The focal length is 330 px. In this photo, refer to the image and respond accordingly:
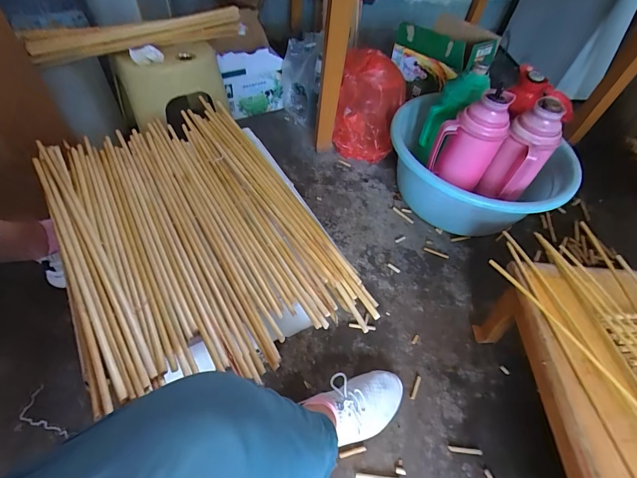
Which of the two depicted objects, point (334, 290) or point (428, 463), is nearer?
point (334, 290)

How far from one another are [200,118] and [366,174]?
51.0 cm

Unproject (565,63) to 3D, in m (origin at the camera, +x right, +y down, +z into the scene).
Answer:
(1.002, -0.713, 1.357)

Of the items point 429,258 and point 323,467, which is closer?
point 323,467

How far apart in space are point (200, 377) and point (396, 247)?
2.302 feet

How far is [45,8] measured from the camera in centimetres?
84.9

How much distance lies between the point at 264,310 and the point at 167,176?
1.162 feet

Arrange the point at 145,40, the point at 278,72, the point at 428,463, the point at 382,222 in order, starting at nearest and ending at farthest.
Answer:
the point at 428,463 < the point at 145,40 < the point at 382,222 < the point at 278,72

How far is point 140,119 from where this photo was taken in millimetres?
893

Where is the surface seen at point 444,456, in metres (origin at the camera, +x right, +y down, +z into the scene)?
(0.232, 0.402, 0.618)

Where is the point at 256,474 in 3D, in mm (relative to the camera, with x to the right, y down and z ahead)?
(-40, 154, 218)

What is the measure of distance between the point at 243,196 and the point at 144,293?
0.242 metres

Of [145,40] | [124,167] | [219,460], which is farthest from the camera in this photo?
[145,40]

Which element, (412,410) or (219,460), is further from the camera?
(412,410)

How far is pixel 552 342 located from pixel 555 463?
0.301 meters

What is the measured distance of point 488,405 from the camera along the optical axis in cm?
68.5

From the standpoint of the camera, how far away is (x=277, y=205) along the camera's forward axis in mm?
615

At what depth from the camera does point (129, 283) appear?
0.508 metres

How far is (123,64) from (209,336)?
2.438 feet

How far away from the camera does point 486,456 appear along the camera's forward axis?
62.6cm

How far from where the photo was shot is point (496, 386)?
703 millimetres

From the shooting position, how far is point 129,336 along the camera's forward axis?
0.458 m

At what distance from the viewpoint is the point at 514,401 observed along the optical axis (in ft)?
2.242
